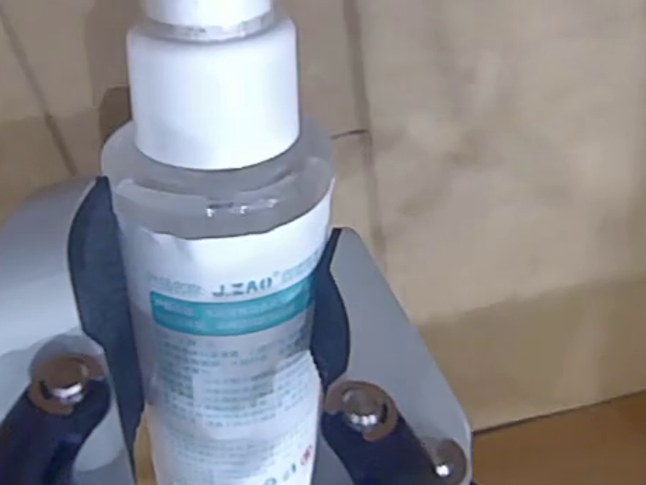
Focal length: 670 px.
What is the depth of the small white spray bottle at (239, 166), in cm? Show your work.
Actual span ≈ 3.7 cm
Edge pixels: (111, 189), (330, 151)
Span in pixels = √((330 − 111)² + (189 − 151)²) = 222 px
Depth = focal length × actual span / span in pixels = 670 × 3.7 / 222 = 11.2 cm
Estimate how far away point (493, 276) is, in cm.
17.2
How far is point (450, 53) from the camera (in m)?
0.14
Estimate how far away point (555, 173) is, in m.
0.15
